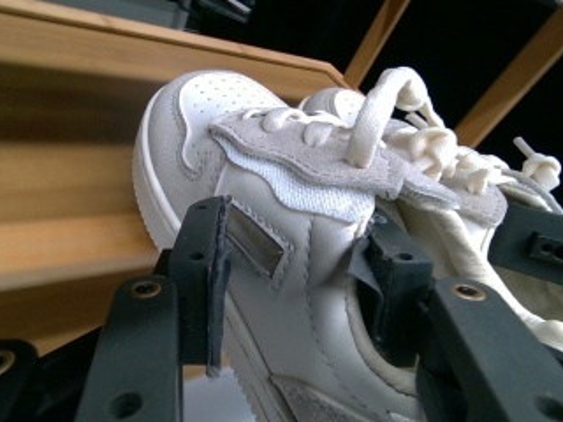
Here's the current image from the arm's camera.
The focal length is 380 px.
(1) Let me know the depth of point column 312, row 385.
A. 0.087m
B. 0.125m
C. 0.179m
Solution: A
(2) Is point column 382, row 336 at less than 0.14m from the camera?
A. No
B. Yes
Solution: B
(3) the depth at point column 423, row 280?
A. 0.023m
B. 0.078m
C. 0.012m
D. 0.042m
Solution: B
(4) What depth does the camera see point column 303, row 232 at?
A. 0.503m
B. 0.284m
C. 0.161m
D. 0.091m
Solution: D
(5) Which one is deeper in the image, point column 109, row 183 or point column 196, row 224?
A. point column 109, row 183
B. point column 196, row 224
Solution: A
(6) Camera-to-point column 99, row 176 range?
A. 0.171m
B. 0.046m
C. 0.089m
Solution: A
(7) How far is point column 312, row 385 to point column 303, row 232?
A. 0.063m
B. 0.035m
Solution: B
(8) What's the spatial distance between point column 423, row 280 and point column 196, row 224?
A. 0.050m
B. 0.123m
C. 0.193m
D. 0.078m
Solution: A
